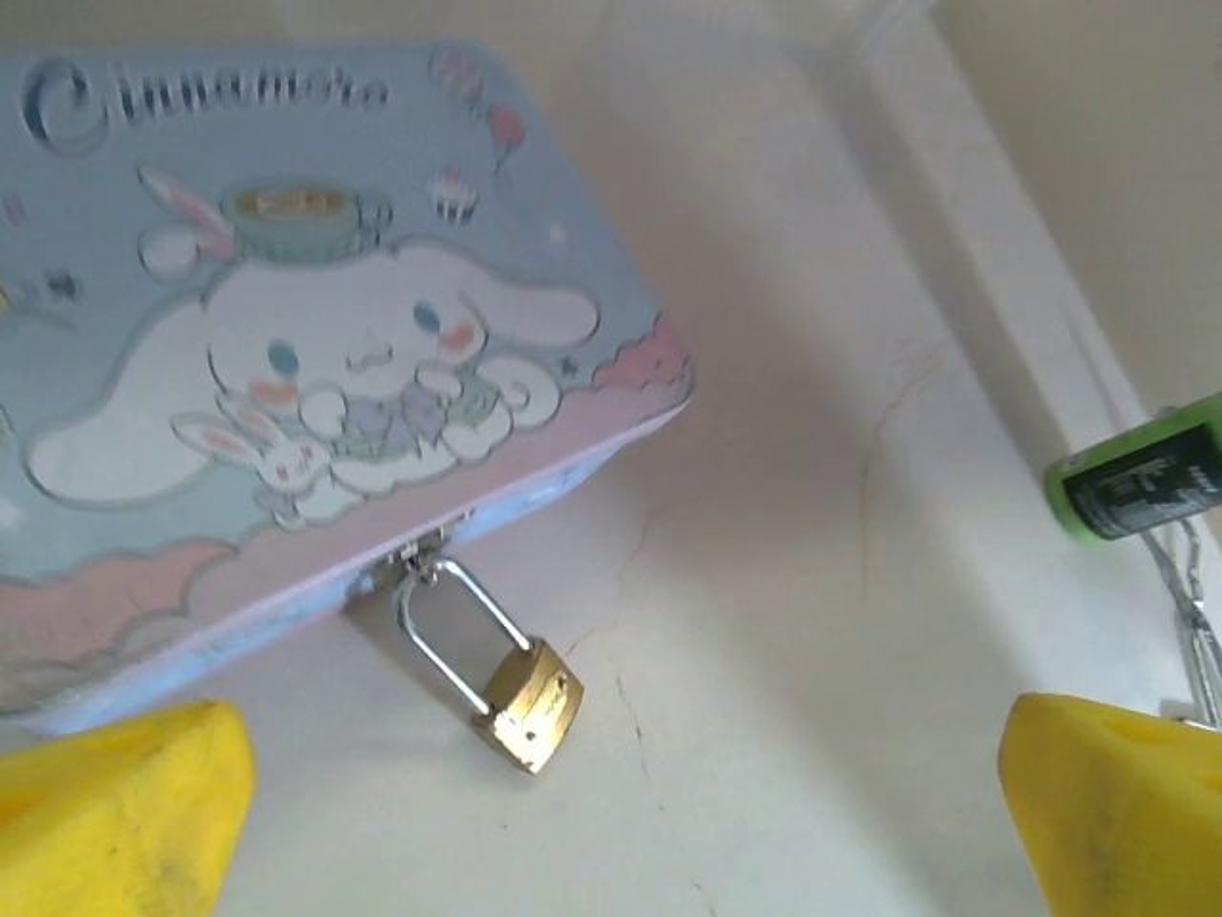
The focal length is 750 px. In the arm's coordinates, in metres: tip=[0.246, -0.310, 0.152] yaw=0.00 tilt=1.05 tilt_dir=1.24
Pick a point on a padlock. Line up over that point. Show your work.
Padlock: at (526, 700)
Where the gripper would land: (378, 798)
Gap right in the image ~ 0.032 m
Gap up in the image ~ 0.025 m
Image right, in the arm's axes = (cos(yaw), sin(yaw)) = (cos(0.00), sin(0.00)) = (1.000, 0.000)
Image up, in the arm's axes = (-sin(yaw), cos(yaw)) = (0.000, 1.000)
Move = gap right * image right + gap up * image up = 0.032 * (1.000, 0.000) + 0.025 * (0.000, 1.000) = (0.032, 0.025) m
Goal = tip + move = (0.246, -0.310) + (0.032, 0.025) = (0.278, -0.285) m
Distance to move = sqrt(0.032**2 + 0.025**2) = 0.041 m
Lined up before moving (within 0.02 m)? 0.041 >= 0.02, so no
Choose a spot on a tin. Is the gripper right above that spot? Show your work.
Tin: at (287, 363)
Where the gripper would land: (378, 798)
Gap right in the image ~ -0.048 m
Gap up in the image ~ 0.078 m
Image right, in the arm's axes = (cos(yaw), sin(yaw)) = (cos(0.00), sin(0.00)) = (1.000, 0.000)
Image up, in the arm's axes = (-sin(yaw), cos(yaw)) = (0.000, 1.000)
Move = gap right * image right + gap up * image up = -0.048 * (1.000, 0.000) + 0.078 * (0.000, 1.000) = (-0.048, 0.078) m
Goal = tip + move = (0.246, -0.310) + (-0.048, 0.078) = (0.198, -0.232) m
Distance to move = sqrt((-0.048)**2 + 0.078**2) = 0.092 m
Lined up (within 0.02 m)? 0.092 >= 0.02, so no
